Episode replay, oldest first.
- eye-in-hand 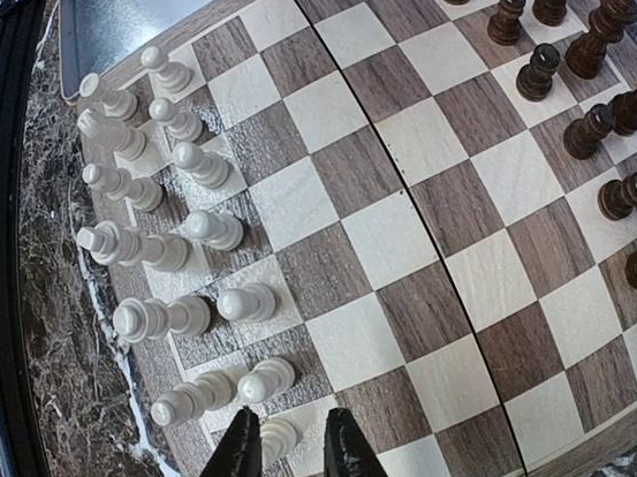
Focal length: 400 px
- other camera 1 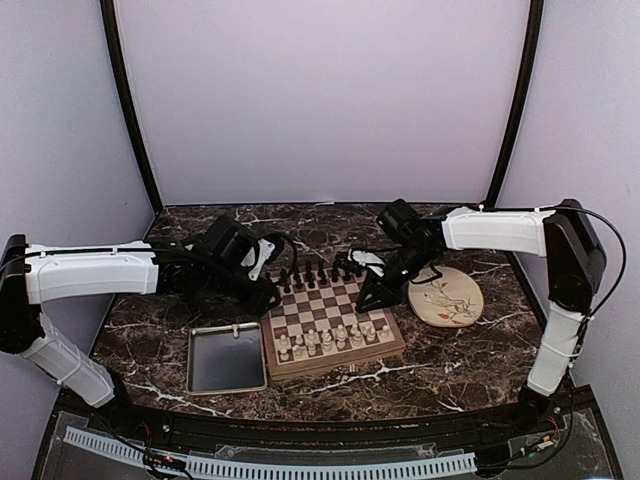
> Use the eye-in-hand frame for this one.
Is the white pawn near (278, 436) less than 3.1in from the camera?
No.
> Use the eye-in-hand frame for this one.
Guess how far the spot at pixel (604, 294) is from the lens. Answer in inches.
5.1in.
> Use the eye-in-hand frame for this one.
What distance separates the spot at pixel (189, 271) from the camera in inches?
6.6in.
